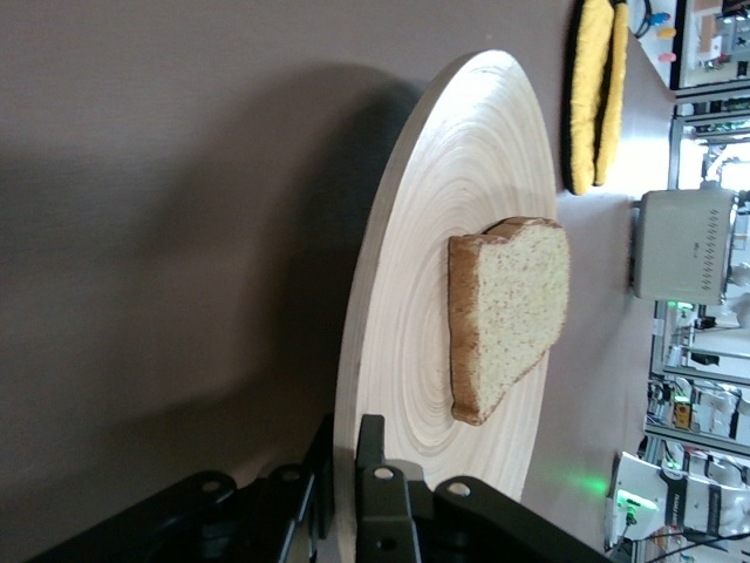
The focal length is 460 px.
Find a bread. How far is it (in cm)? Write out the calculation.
Position in the image: (509, 272)
Edge pixels: (509, 219), (509, 388)
Apparent size = 388 − 219 = 169 px
Real size ≈ 10.9 cm
Depth = focal length × real size ÷ apparent size = 460 × 10.9 ÷ 169 = 29.7 cm
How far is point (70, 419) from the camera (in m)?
0.128
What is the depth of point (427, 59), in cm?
26.4
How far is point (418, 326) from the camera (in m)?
0.233
